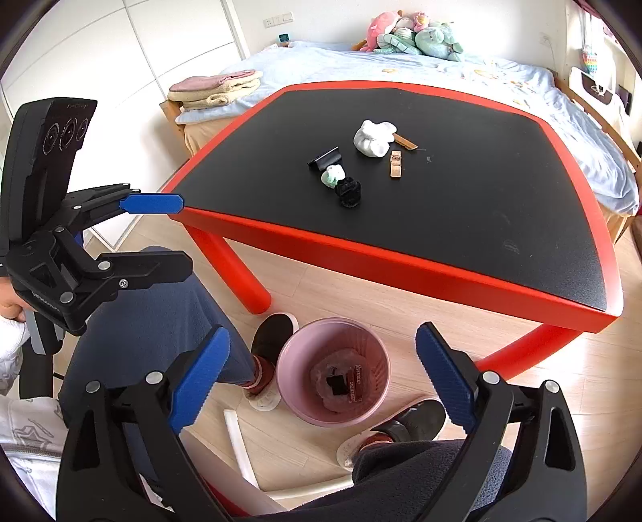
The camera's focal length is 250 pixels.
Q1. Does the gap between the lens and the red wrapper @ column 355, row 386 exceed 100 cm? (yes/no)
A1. no

